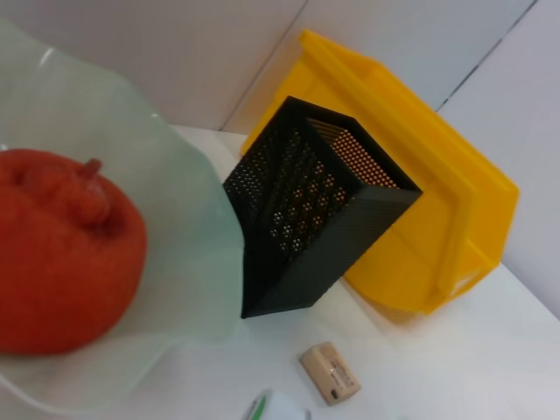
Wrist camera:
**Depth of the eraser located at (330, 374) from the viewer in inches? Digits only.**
11.7

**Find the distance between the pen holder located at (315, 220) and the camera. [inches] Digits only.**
10.9

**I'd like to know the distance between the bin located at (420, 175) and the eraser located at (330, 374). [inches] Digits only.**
5.9

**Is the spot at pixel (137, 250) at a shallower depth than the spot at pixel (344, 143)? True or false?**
True.

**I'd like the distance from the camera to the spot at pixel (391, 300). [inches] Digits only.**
15.3

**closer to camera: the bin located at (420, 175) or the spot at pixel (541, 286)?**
bin located at (420, 175)

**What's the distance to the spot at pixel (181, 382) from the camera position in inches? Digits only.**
9.8

